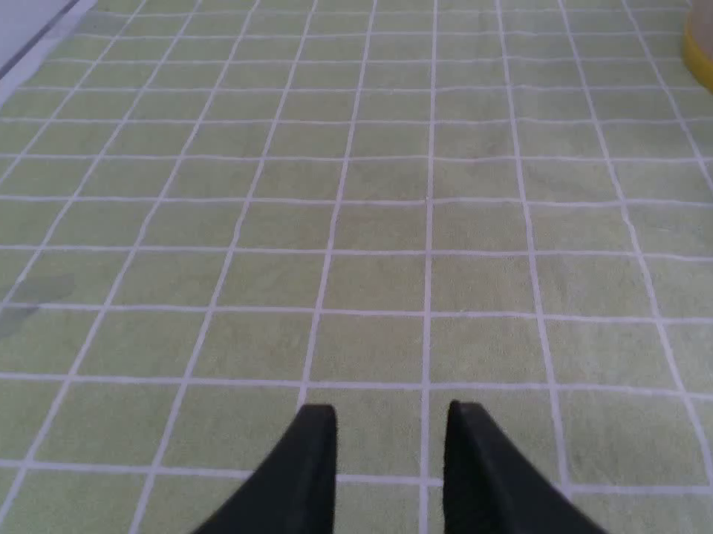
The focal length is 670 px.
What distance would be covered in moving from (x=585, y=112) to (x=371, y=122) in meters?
0.133

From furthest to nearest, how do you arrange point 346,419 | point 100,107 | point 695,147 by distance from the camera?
point 100,107, point 695,147, point 346,419

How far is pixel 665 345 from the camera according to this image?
27.8cm

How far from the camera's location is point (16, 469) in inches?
9.96

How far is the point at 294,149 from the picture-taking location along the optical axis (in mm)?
406

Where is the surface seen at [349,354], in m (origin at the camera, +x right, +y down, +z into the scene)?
(-0.003, 0.037, 0.284)

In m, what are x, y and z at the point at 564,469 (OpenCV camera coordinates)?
(0.074, 0.073, 0.239)

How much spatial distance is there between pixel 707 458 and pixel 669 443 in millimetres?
13

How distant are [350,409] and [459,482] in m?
0.167

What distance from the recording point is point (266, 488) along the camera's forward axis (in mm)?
85

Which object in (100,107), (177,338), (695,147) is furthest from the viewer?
(100,107)

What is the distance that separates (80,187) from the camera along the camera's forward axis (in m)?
0.389

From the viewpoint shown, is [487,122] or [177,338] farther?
[487,122]

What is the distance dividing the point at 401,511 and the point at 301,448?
5.89 inches

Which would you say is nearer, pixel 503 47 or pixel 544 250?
pixel 544 250

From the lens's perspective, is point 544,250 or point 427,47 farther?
point 427,47

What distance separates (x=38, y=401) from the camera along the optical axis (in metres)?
0.276

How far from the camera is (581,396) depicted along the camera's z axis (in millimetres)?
262

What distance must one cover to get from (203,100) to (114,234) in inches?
5.62

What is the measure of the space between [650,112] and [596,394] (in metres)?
0.228

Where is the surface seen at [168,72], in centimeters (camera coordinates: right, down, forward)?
(-13.6, -14.2, 49.3)

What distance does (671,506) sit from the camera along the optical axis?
22.7cm

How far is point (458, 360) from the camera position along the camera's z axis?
0.279 metres
